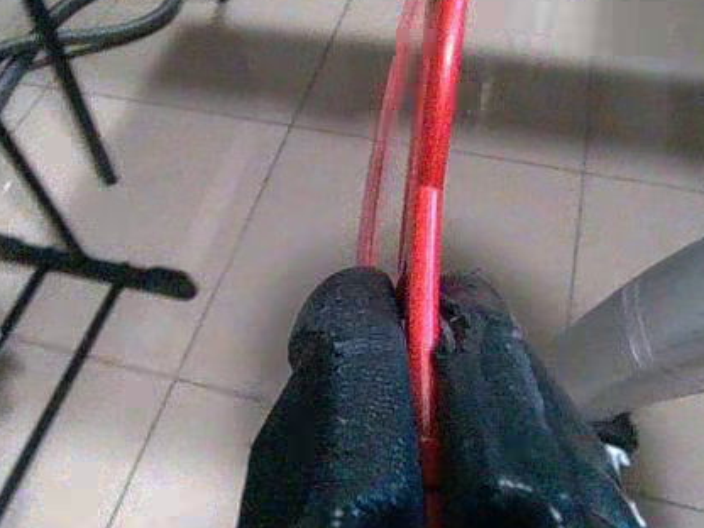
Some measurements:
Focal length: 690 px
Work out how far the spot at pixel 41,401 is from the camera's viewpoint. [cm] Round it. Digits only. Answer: 100
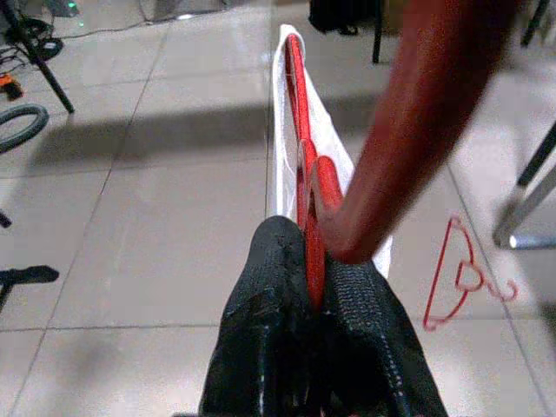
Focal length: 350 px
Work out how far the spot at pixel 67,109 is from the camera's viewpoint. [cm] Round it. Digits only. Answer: 143
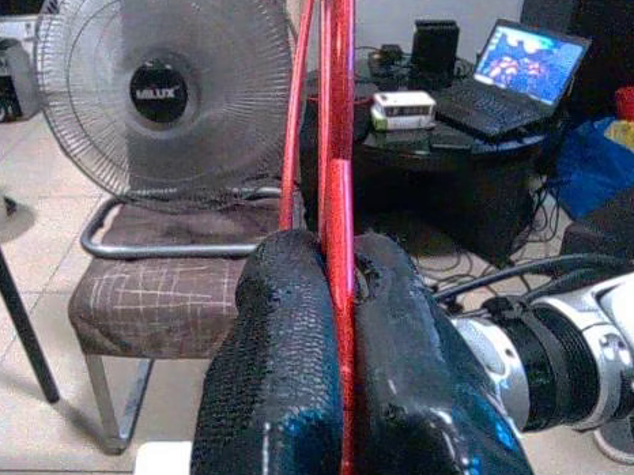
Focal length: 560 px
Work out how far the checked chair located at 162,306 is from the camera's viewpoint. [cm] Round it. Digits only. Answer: 96
